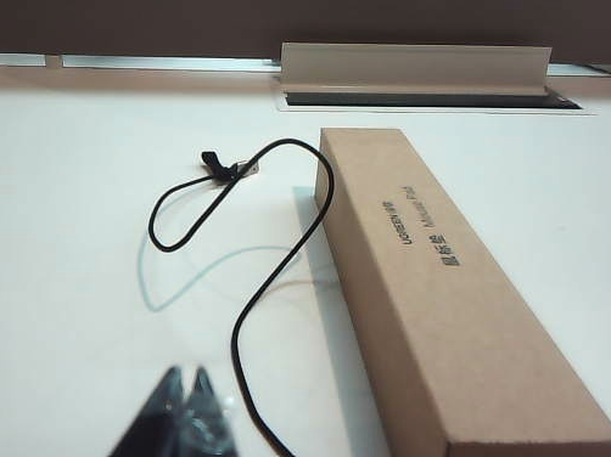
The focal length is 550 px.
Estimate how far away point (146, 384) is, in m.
0.298
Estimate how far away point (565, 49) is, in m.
0.795
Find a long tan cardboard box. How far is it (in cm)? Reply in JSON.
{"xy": [470, 378], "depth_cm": 22.4}
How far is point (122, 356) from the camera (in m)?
0.315
